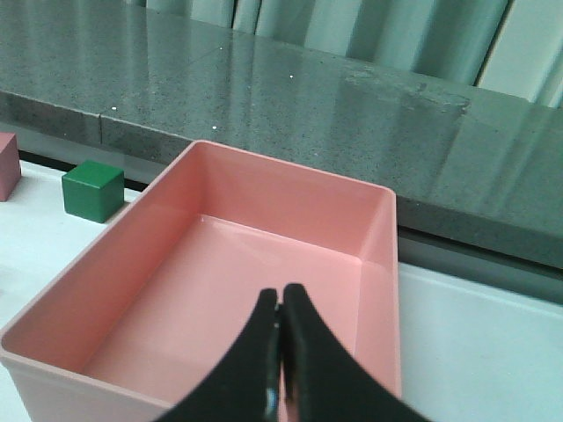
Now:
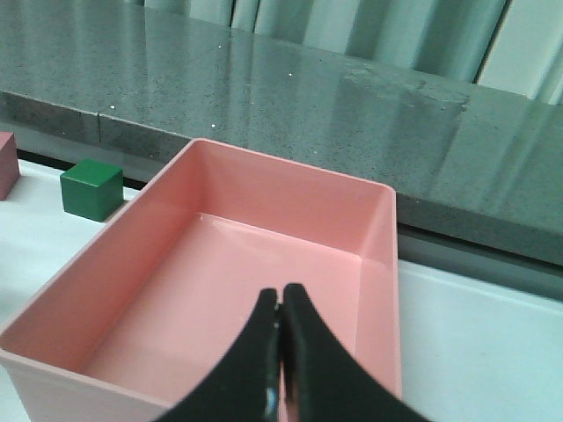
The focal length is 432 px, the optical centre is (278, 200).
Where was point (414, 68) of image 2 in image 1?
[415, 70]
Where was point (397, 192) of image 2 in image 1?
[397, 194]
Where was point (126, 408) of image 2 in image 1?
[127, 409]
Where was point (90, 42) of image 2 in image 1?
[91, 43]
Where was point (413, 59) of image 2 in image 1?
[413, 61]
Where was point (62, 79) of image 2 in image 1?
[64, 80]
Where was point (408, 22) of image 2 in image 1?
[409, 25]
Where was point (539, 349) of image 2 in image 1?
[539, 352]
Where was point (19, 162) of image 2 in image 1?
[21, 163]
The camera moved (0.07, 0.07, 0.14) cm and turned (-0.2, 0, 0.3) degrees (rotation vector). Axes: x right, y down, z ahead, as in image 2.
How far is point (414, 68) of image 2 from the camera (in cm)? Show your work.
Match in image 1: (415, 70)
Lens distortion: small
Without the rotation = (415, 70) rotated by (0.2, 0, -0.3) degrees = (414, 68)
Disparity in x = 414 - 414 = 0 px, too small to triangulate
Depth by eye ≈ 105.1 cm
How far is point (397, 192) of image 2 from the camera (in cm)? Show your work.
Match in image 1: (397, 194)
Lens distortion: small
Without the rotation = (397, 194) rotated by (0.2, 0, -0.3) degrees = (397, 192)
Disparity in x = 397 - 397 = 0 px, too small to triangulate
Depth by eye ≈ 50.1 cm
